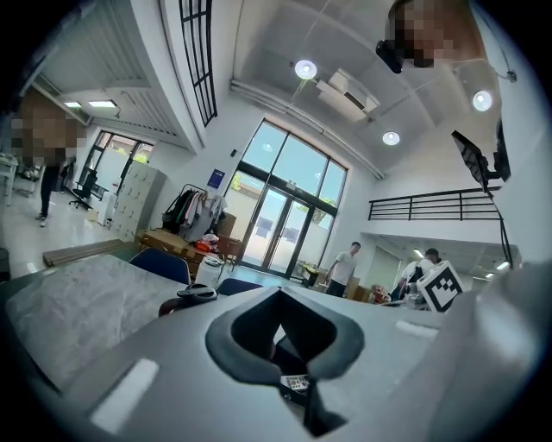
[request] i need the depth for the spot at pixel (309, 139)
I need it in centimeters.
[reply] Close to 358.5 cm.
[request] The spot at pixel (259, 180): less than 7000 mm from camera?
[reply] yep
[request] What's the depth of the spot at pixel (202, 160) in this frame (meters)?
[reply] 2.695 m, roughly.
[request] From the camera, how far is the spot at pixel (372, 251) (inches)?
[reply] Roughly 167.6 in.
